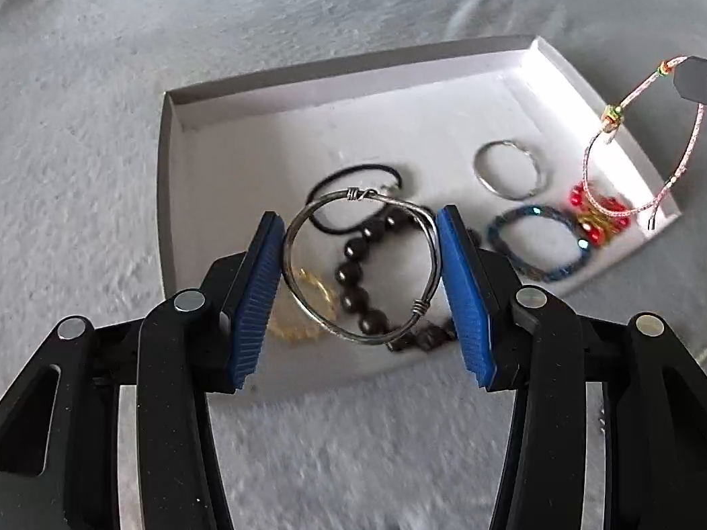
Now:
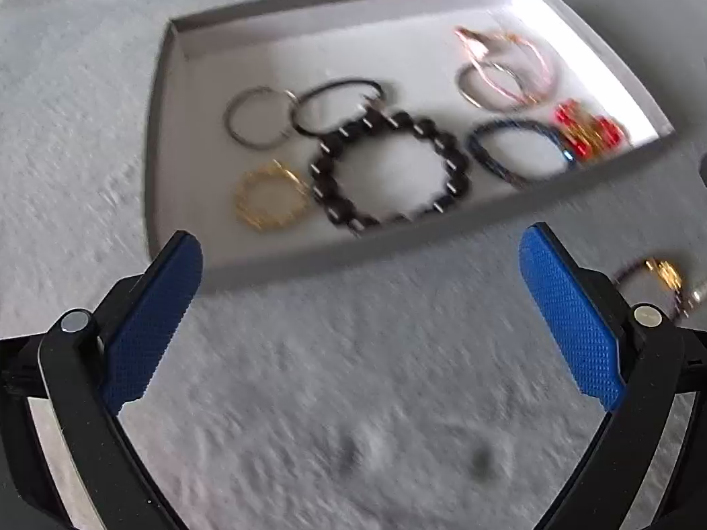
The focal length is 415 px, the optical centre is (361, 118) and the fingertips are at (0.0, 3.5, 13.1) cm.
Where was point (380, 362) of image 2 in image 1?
[418, 459]
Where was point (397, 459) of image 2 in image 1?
out of view
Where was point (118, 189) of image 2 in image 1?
[127, 289]
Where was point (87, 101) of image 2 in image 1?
[78, 176]
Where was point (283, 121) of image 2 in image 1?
[302, 217]
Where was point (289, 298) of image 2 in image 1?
[326, 407]
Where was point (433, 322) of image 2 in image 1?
[464, 419]
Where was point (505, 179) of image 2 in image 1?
[524, 273]
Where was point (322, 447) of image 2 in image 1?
out of view
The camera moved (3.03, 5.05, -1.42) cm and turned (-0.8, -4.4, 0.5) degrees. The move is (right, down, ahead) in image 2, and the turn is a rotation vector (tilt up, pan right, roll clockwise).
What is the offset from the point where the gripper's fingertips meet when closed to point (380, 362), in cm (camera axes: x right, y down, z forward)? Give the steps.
Match in image 1: (418, 459)
Lens distortion: too large to triangulate
Depth by eye: about 15.6 cm
Right of the camera: about 0.8 cm
Down from the camera: about 10.5 cm
Offset = (right, down, depth) - fingertips = (0.8, 10.5, 15.6) - (0.0, 3.5, 13.1) = (0.8, 7.0, 2.5) cm
Between the fingers? no
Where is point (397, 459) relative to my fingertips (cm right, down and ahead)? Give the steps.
Match in image 1: out of view, so can't triangulate
Depth by eye: about 12.5 cm
Right of the camera: about 1.4 cm
Down from the camera: about 13.9 cm
Offset = (right, down, depth) - fingertips = (1.4, 13.9, 12.5) - (0.0, 3.5, 13.1) = (1.4, 10.4, -0.6) cm
Between the fingers? no
